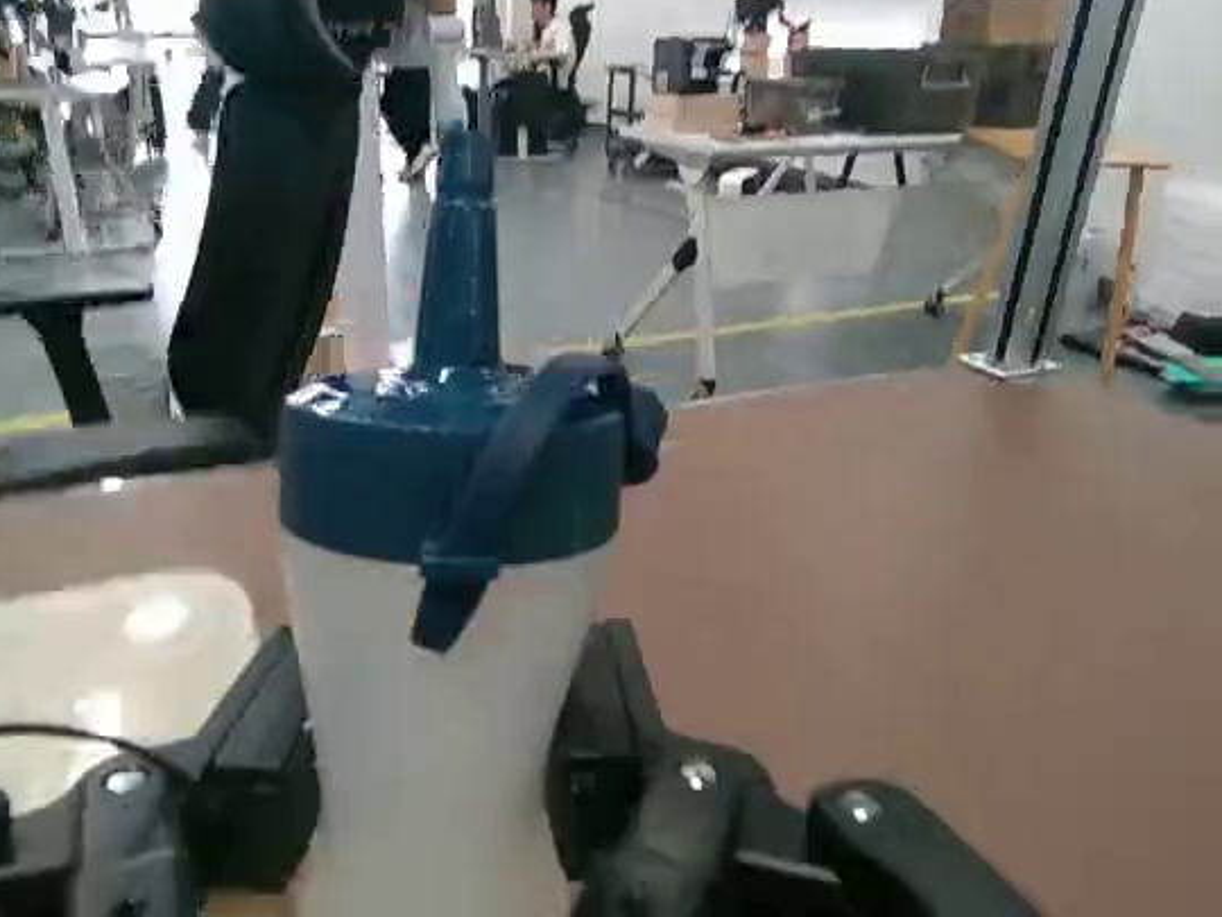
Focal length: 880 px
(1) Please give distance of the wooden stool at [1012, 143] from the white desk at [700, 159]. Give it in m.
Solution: about 0.873 metres
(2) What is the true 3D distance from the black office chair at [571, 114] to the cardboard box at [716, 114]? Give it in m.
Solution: about 4.124 metres
